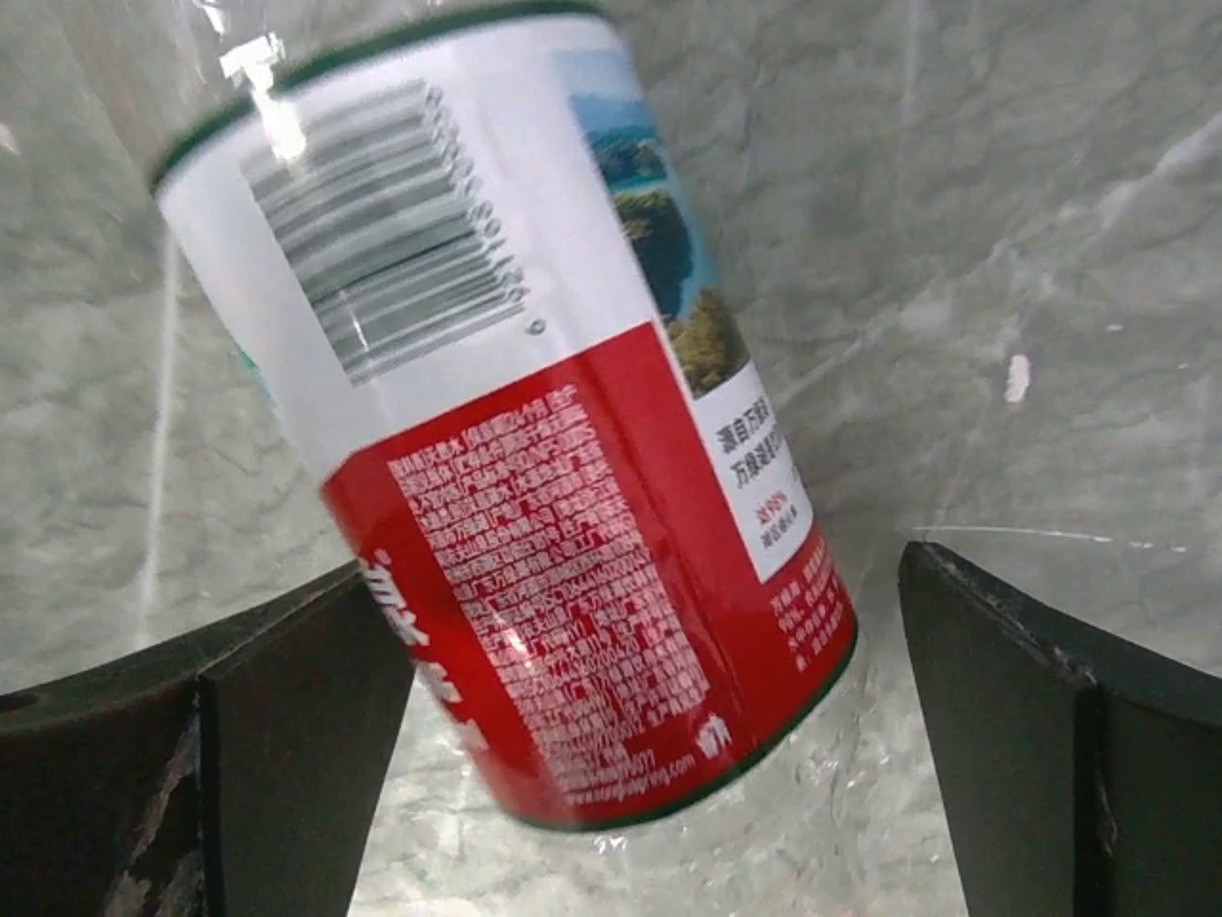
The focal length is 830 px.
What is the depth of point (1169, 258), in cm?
13.7
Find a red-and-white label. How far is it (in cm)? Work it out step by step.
Pixel: (432, 220)
Edges: (357, 61), (730, 778)
Span in the image = √((730 - 357)² + (778 - 61)²) = 808 px
Physical span ≈ 8.8 cm
Depth = focal length × physical span / span in the image = 830 × 8.8 / 808 = 9.0 cm
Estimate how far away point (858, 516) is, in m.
0.15
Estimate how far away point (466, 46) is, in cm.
8.3
